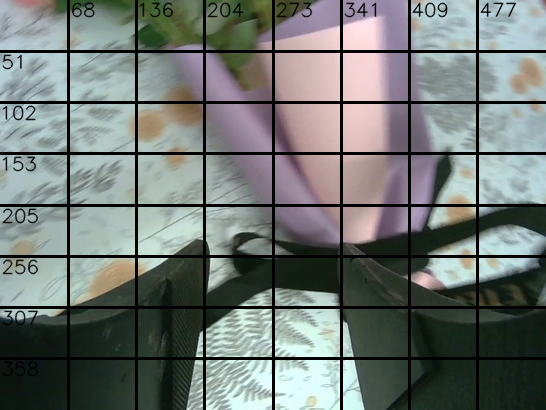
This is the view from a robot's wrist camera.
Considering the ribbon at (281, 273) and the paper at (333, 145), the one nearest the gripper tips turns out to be the paper.
